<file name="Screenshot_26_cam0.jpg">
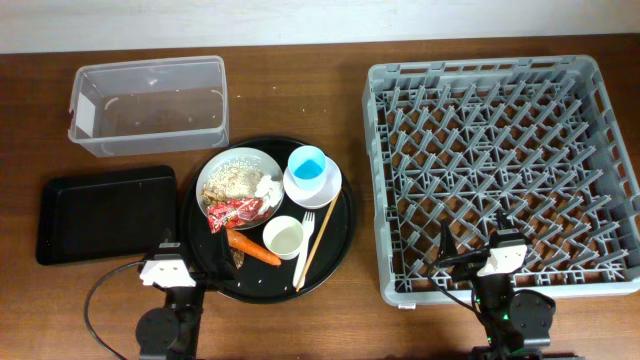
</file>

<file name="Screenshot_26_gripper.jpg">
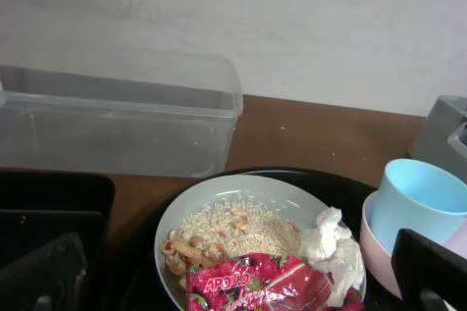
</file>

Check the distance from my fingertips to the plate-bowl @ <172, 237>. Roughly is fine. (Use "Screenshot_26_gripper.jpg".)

~213 mm

